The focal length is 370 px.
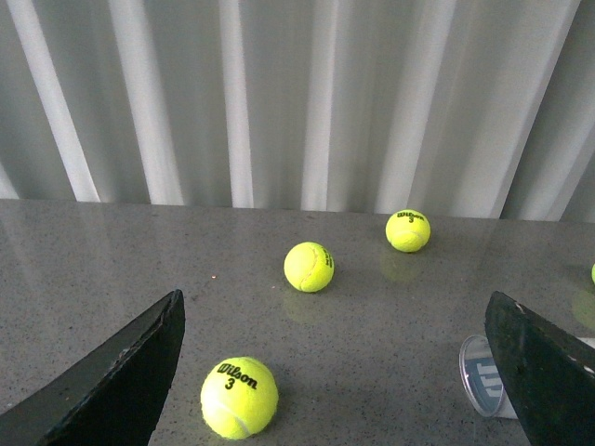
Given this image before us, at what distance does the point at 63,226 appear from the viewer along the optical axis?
0.619 metres

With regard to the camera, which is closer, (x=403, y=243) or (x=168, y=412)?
(x=168, y=412)

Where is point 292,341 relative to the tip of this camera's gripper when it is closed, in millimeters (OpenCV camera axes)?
(-14, 111, 333)

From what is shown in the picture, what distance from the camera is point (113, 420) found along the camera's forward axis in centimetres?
6.9

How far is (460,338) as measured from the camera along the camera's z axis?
45.2 centimetres

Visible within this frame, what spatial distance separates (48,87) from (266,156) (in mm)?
354

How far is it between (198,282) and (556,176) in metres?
0.644

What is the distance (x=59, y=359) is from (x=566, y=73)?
2.649 ft

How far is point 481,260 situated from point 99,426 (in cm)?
63.2

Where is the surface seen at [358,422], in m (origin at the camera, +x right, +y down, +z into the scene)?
(0.059, 0.186, 0.353)

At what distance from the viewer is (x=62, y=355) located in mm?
398

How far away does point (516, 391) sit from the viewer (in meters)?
0.087

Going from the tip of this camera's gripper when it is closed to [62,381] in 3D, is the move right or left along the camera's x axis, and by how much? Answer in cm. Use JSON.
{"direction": "left", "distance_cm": 5.1}

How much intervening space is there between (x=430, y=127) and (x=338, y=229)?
0.759 feet

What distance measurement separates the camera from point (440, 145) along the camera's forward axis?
656mm

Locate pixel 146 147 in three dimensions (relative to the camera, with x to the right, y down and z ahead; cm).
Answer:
(-26.0, -14.0, 63.8)

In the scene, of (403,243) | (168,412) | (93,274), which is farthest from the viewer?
(403,243)

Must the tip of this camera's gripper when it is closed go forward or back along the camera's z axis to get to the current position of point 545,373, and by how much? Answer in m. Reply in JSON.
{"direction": "back", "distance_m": 0.023}

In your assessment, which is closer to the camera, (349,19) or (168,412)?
(168,412)

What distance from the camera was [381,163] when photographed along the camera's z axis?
2.226ft

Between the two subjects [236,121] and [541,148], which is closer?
[236,121]

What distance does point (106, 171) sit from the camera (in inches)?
26.56

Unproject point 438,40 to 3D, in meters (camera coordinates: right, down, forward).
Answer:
(0.208, -0.277, 0.542)

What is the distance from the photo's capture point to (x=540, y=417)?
0.263ft

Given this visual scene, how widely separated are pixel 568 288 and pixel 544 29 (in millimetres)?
383

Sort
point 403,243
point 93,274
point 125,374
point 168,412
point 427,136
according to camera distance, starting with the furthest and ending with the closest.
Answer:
point 427,136 → point 403,243 → point 93,274 → point 168,412 → point 125,374

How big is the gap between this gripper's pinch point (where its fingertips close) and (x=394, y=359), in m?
0.358
